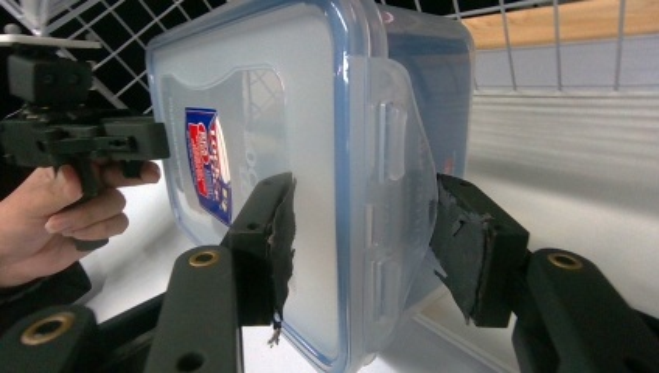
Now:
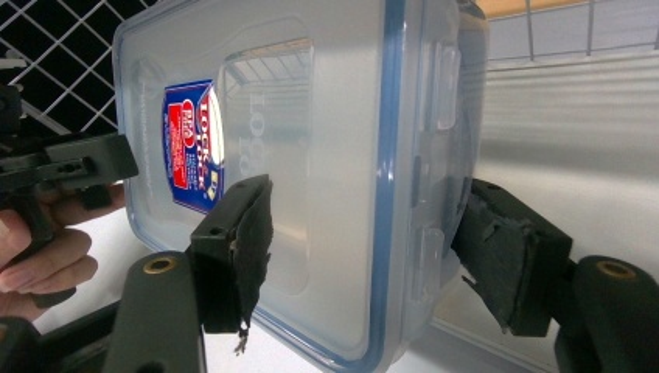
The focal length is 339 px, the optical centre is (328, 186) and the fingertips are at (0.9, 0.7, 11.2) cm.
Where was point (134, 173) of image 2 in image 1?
[165, 155]
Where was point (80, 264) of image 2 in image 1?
[113, 220]
